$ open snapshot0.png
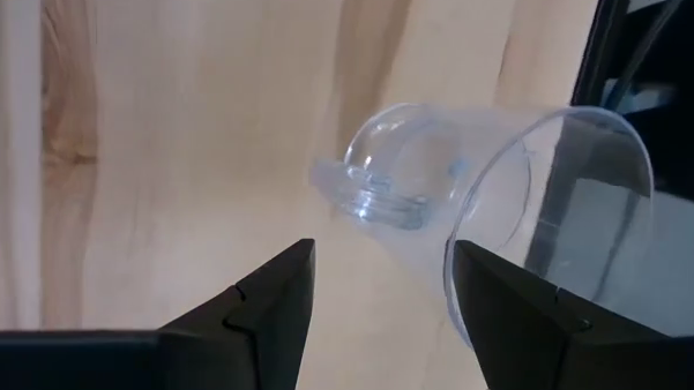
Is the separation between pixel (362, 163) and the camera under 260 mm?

Yes.

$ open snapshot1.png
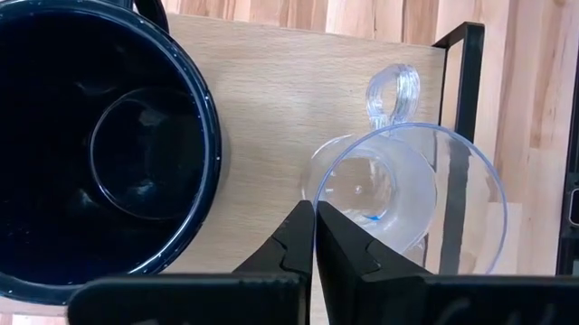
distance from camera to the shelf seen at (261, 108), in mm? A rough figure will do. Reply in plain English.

Seen from the camera, the shelf seen at (261, 108) lies at a depth of 190 mm.

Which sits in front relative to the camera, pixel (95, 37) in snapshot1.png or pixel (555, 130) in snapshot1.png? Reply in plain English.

Depth-wise, of pixel (95, 37) in snapshot1.png and pixel (555, 130) in snapshot1.png, the nearer is pixel (95, 37) in snapshot1.png.

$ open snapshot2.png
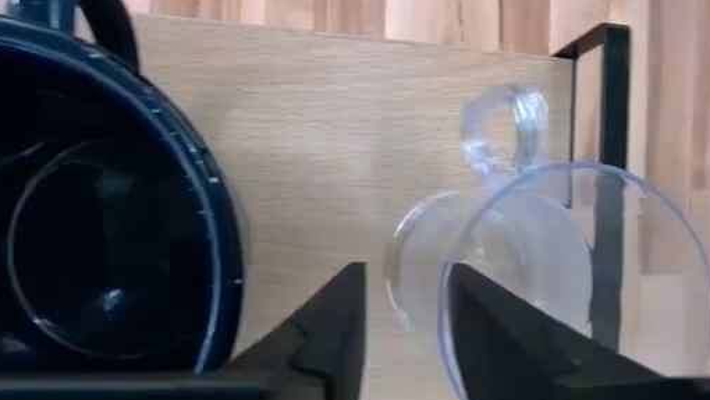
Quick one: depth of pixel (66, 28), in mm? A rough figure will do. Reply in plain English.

The depth of pixel (66, 28) is 111 mm.

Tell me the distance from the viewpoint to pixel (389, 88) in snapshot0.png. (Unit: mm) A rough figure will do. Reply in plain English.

From the lens, pixel (389, 88) in snapshot0.png is about 159 mm away.

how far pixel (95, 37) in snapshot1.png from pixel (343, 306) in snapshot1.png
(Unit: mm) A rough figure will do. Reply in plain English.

From pixel (95, 37) in snapshot1.png to pixel (343, 306) in snapshot1.png it is 129 mm.

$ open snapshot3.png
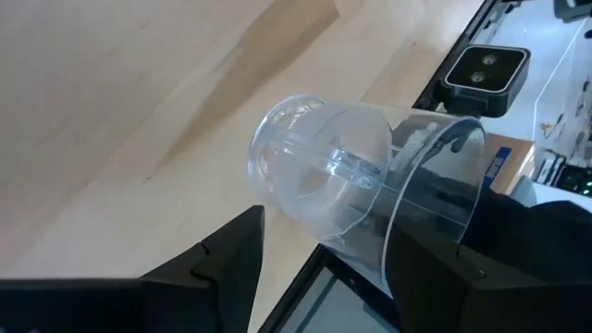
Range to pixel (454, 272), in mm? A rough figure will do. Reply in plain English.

The estimated depth of pixel (454, 272) from the camera is 62 mm.

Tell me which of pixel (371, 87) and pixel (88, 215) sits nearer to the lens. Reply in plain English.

When pixel (371, 87) and pixel (88, 215) are compared by distance to the camera, the closer is pixel (88, 215).

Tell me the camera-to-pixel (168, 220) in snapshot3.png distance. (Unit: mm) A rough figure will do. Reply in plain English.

In camera coordinates, pixel (168, 220) in snapshot3.png has a depth of 131 mm.

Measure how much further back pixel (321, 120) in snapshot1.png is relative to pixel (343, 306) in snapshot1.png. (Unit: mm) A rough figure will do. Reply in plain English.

The distance from the camera to pixel (321, 120) in snapshot1.png exceeds that to pixel (343, 306) in snapshot1.png by 123 mm.

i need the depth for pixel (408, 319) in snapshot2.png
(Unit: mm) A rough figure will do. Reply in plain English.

The camera is separated from pixel (408, 319) in snapshot2.png by 186 mm.

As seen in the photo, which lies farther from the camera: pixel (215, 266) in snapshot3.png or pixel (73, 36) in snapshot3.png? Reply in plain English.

Checking pixel (215, 266) in snapshot3.png against pixel (73, 36) in snapshot3.png, the farther from the camera turns out to be pixel (73, 36) in snapshot3.png.

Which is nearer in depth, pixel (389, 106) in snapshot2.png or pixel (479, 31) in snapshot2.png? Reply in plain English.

Of pixel (389, 106) in snapshot2.png and pixel (479, 31) in snapshot2.png, the one in front from the camera's view is pixel (389, 106) in snapshot2.png.

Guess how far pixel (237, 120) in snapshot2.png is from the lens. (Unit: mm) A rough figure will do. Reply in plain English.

Pixel (237, 120) in snapshot2.png has a depth from the camera of 182 mm.

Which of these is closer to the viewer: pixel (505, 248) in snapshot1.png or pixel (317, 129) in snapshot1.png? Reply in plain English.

Between pixel (505, 248) in snapshot1.png and pixel (317, 129) in snapshot1.png, the one more in the foreground is pixel (317, 129) in snapshot1.png.

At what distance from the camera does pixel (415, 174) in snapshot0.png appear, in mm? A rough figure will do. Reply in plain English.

Pixel (415, 174) in snapshot0.png appears at a camera distance of 177 mm.

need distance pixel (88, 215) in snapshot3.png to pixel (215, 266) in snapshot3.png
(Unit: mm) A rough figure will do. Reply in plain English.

A straight line from pixel (88, 215) in snapshot3.png to pixel (215, 266) in snapshot3.png would be 77 mm long.

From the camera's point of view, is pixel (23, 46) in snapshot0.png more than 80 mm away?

Yes.

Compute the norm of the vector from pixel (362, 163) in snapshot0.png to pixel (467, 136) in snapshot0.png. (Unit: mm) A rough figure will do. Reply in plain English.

Going straight from pixel (362, 163) in snapshot0.png to pixel (467, 136) in snapshot0.png covers 57 mm.

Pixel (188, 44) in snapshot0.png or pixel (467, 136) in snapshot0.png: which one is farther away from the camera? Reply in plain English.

Seen from the camera, of pixel (188, 44) in snapshot0.png and pixel (467, 136) in snapshot0.png the further one is pixel (467, 136) in snapshot0.png.

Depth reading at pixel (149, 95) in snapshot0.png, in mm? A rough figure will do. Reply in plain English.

The camera is separated from pixel (149, 95) in snapshot0.png by 130 mm.

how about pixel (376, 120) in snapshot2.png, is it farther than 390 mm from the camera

No.

